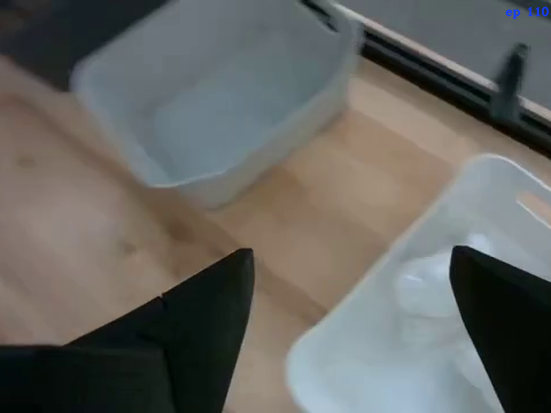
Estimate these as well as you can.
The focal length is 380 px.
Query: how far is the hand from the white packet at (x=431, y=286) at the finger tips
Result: 15.9 cm.
